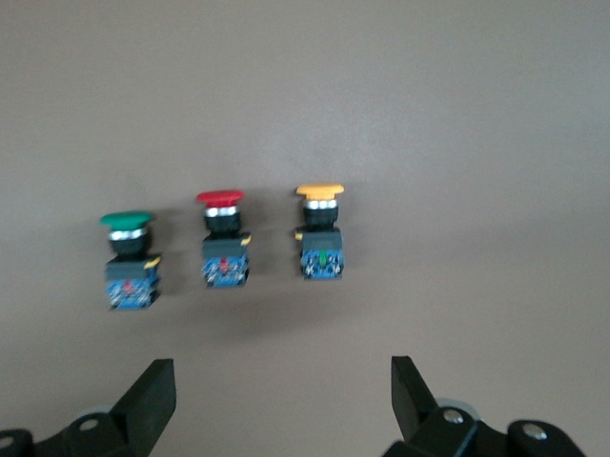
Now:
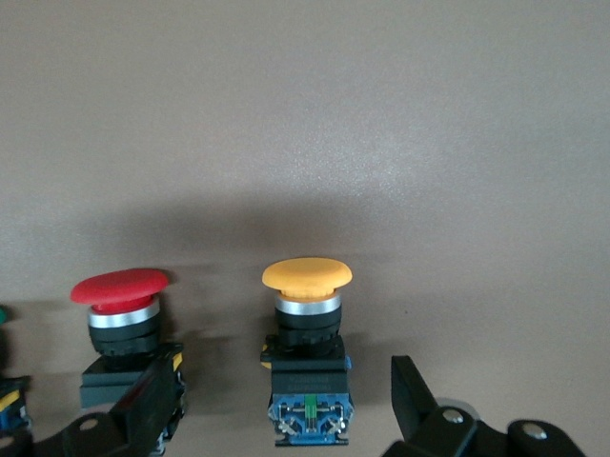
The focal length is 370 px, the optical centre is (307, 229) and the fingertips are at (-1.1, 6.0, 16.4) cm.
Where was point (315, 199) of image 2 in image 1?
[323, 151]
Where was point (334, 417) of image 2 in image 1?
[334, 264]
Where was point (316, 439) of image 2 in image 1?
[325, 276]
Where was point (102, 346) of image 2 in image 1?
[212, 226]
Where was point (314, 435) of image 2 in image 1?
[324, 274]
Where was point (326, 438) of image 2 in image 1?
[330, 275]
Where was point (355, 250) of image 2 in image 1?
[345, 179]
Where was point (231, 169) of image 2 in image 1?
[276, 134]
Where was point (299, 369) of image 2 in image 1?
[317, 237]
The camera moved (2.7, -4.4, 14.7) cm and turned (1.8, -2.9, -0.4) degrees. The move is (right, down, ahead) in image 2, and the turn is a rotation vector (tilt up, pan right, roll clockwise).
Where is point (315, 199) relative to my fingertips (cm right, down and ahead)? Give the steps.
In image 1: (323, 151)
Lens distortion: small
Without the rotation = (323, 151) rotated by (-1.8, 2.9, 0.4) degrees = (342, 163)
Disparity in y = 163 − 199 = -36 px
Pixels from centre = 163 − 229 = -66 px
Depth = (focal length × move down − pixels from centre × move ahead) ÷ disparity = (370 × (-4.4) − (-66) × 14.7) ÷ (-36) = (-1628 − (-970.2)) ÷ (-36) = -657.8 ÷ (-36) = 18.3 cm
Right of the camera = (x − centre x) × depth ÷ focal length = (315 − 307) × 18.3 ÷ 370 = 0.4 cm
Down from the camera = (y − centre y) × depth ÷ focal length = (199 − 229) × 18.3 ÷ 370 = -1.5 cm
Offset = (right, down, depth) − fingertips = (0.4, -1.5, 18.3) − (-1.1, 6.0, 16.4) = (1.5, -7.5, 1.9) cm
Would closing now pinch that exact spot? no
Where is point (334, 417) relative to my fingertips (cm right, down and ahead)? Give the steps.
In image 1: (334, 264)
Lens distortion: small
Without the rotation = (334, 264) rotated by (-1.8, 2.9, 0.4) degrees = (353, 276)
Disparity in y = 276 − 417 = -141 px
Pixels from centre = 276 − 229 = 47 px
Depth = (focal length × move down − pixels from centre × move ahead) ÷ disparity = (370 × (-4.4) − 47 × 14.7) ÷ (-141) = (-1628 − 690.9) ÷ (-141) = -2318.9 ÷ (-141) = 16.4 cm
Right of the camera = (x − centre x) × depth ÷ focal length = (334 − 307) × 16.4 ÷ 370 = 1.2 cm
Down from the camera = (y − centre y) × depth ÷ focal length = (417 − 229) × 16.4 ÷ 370 = 8.3 cm
Offset = (right, down, depth) − fingertips = (1.2, 8.3, 16.4) − (-1.1, 6.0, 16.4) = (2.3, 2.3, 0.0) cm
Would closing now pinch that exact spot? no
